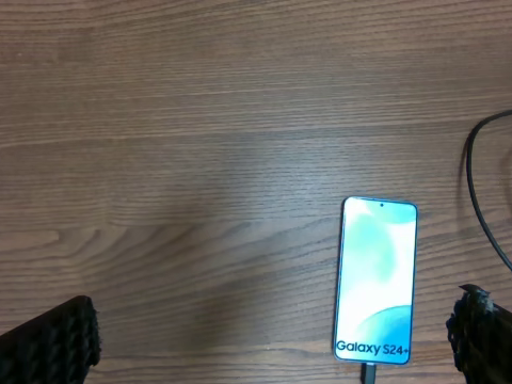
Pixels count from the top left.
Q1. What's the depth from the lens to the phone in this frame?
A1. Approximately 34.0 centimeters.

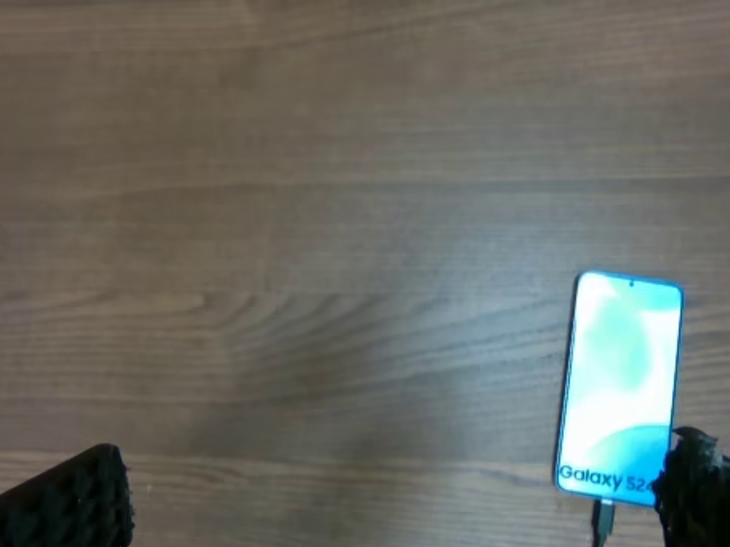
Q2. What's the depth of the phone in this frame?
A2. Approximately 37.5 centimeters.

